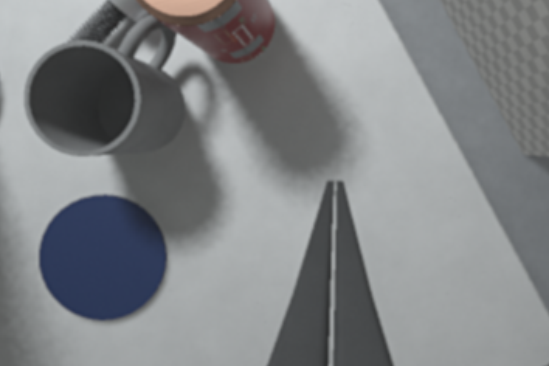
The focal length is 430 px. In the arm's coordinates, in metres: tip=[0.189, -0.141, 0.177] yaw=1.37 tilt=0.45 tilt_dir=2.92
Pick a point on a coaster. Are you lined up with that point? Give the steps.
Coaster: pixel (103, 256)
Spot straight below the gripper: (333, 159)
Offset right in the picture ~ -0.183 m
Offset up in the picture ~ -0.082 m
Picture right, in the arm's axes = (cos(yaw), sin(yaw)) = (cos(1.37), sin(1.37)) = (0.199, 0.980)
Picture up, in the arm's axes = (-sin(yaw), cos(yaw)) = (-0.980, 0.199)
Move = offset right * picture right + offset up * picture up = -0.183 * (0.199, 0.980) + (-0.082) * (-0.980, 0.199) = (0.044, -0.196) m
Target = tip + move = (0.189, -0.141) + (0.044, -0.196) = (0.233, -0.337) m
Distance to move = sqrt(0.044**2 + (-0.196)**2) = 0.201 m
Lined up (within 0.02 m)? 0.201 >= 0.02, so no
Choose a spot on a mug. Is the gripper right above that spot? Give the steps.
Mug: pixel (101, 96)
Spot straight below the gripper: (333, 159)
Offset right in the picture ~ -0.187 m
Offset up in the picture ~ 0.046 m
Picture right, in the arm's axes = (cos(yaw), sin(yaw)) = (cos(1.37), sin(1.37)) = (0.199, 0.980)
Picture up, in the arm's axes = (-sin(yaw), cos(yaw)) = (-0.980, 0.199)
Move = offset right * picture right + offset up * picture up = -0.187 * (0.199, 0.980) + 0.046 * (-0.980, 0.199) = (-0.082, -0.174) m
Target = tip + move = (0.189, -0.141) + (-0.082, -0.174) = (0.107, -0.315) m
Distance to move = sqrt((-0.082)**2 + (-0.174)**2) = 0.192 m
Lined up (within 0.02 m)? 0.192 >= 0.02, so no
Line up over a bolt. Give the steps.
Bolt: pixel (110, 11)
Spot straight below the gripper: (333, 159)
Offset right in the picture ~ -0.169 m
Offset up in the picture ~ 0.108 m
Picture right, in the arm's axes = (cos(yaw), sin(yaw)) = (cos(1.37), sin(1.37)) = (0.199, 0.980)
Picture up, in the arm's axes = (-sin(yaw), cos(yaw)) = (-0.980, 0.199)
Move = offset right * picture right + offset up * picture up = -0.169 * (0.199, 0.980) + 0.108 * (-0.980, 0.199) = (-0.139, -0.144) m
Target = tip + move = (0.189, -0.141) + (-0.139, -0.144) = (0.050, -0.285) m
Distance to move = sqrt((-0.139)**2 + (-0.144)**2) = 0.200 m
Already lined up (within 0.02 m)? 0.200 >= 0.02, so no
